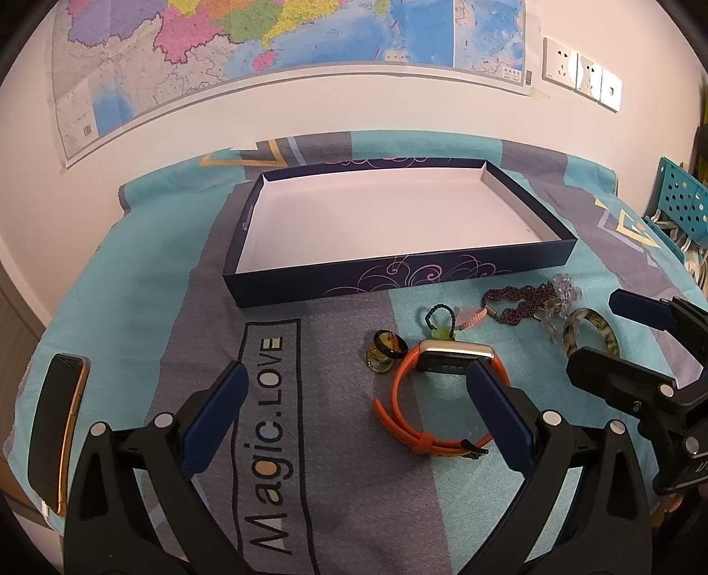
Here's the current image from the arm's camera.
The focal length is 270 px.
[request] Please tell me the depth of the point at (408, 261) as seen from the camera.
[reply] 175 millimeters from the camera.
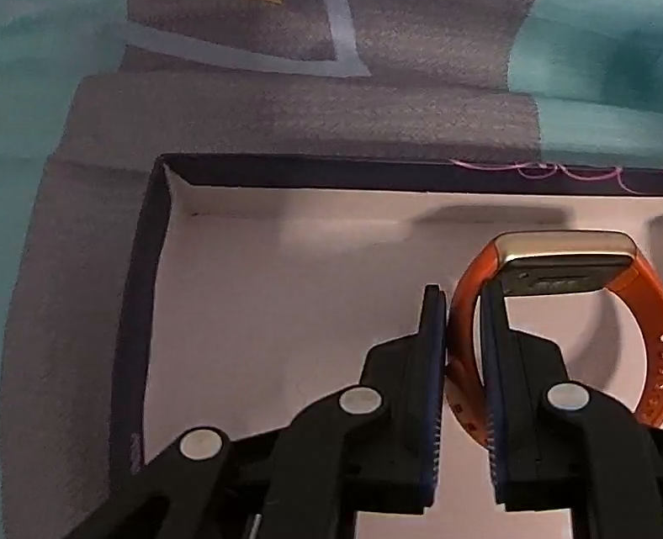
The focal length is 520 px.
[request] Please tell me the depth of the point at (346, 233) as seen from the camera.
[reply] 148 millimeters from the camera.
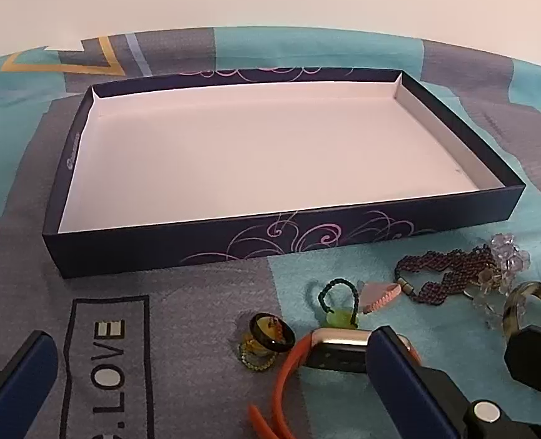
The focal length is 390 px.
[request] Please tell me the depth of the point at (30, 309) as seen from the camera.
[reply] 161 millimeters from the camera.
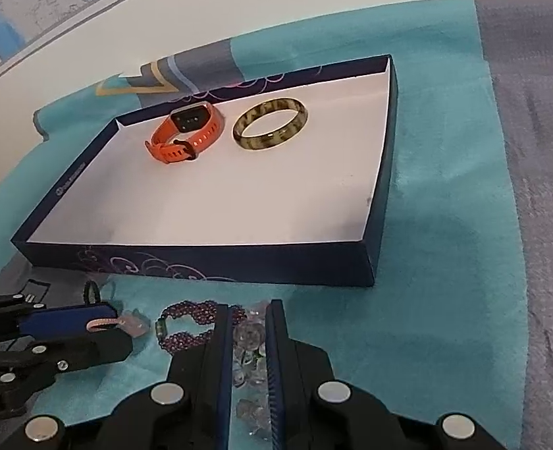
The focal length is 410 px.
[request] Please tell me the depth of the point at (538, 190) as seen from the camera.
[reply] 181 millimeters from the camera.
